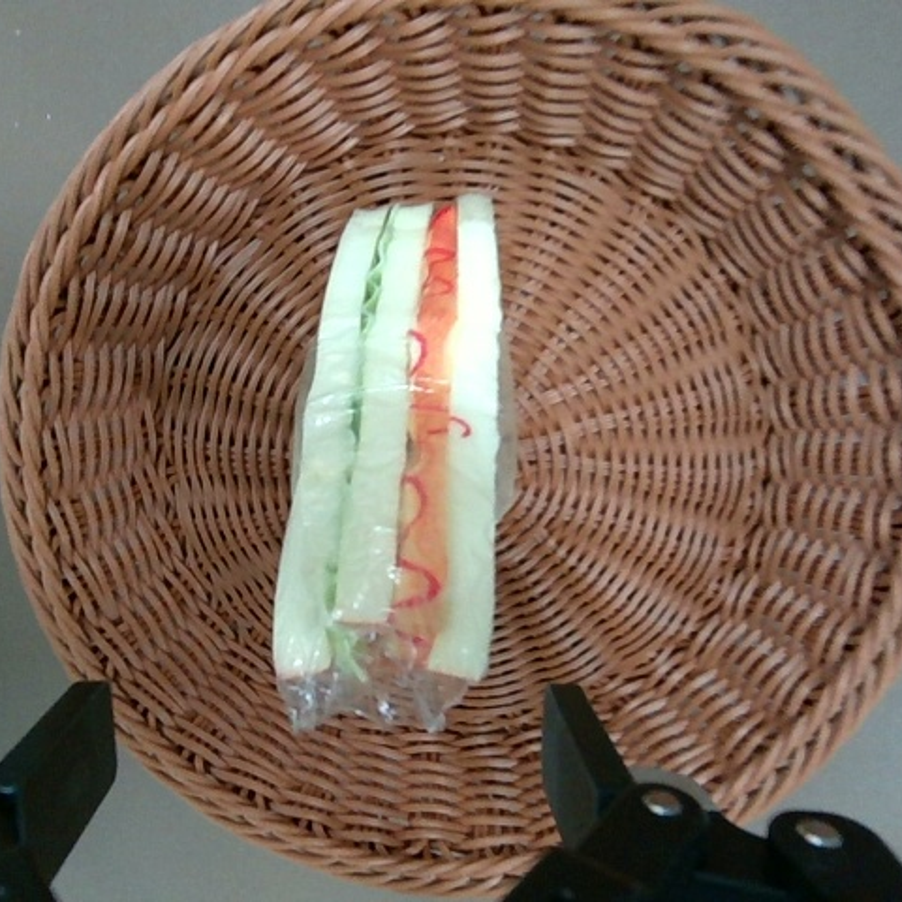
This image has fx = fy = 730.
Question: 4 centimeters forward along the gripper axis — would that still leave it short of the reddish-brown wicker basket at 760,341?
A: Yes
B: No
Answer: A

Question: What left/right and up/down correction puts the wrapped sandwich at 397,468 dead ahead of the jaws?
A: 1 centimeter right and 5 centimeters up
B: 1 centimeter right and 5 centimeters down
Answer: A

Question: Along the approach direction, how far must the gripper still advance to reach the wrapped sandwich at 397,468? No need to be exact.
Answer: 2 centimeters

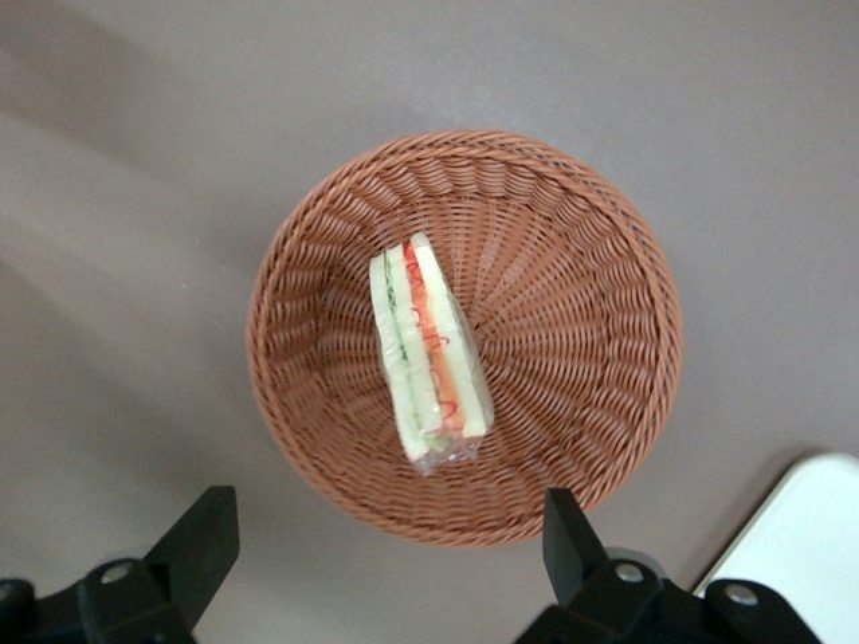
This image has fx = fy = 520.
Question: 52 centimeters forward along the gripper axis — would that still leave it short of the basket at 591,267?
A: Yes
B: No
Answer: B

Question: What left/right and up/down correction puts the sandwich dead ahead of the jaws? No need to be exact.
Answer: 1 centimeter right and 1 centimeter up

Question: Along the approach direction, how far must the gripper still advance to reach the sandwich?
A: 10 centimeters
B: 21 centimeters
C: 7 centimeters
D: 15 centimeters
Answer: D

